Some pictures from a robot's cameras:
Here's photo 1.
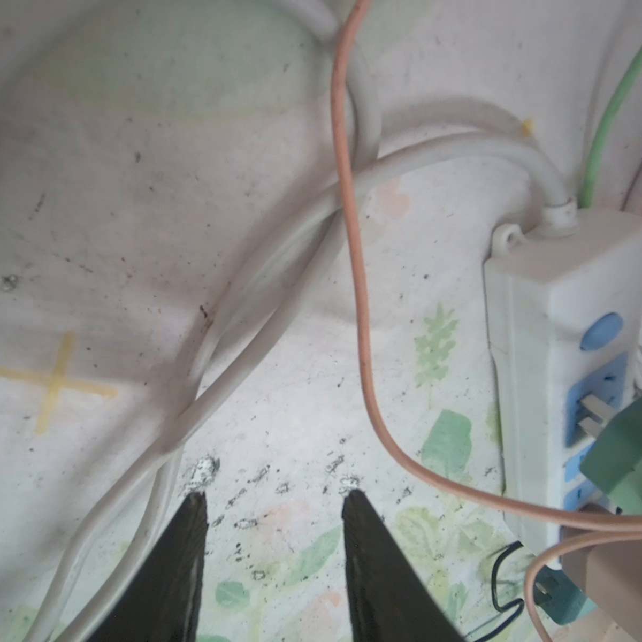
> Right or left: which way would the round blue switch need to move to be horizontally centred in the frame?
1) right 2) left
2) left
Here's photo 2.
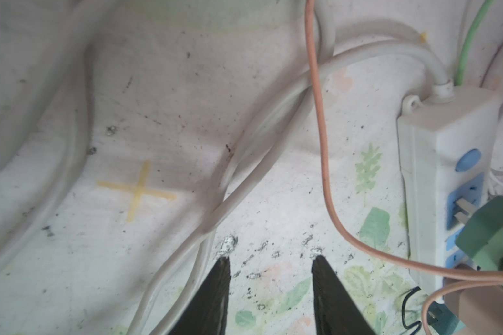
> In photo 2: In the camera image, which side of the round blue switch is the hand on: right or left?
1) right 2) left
2) left
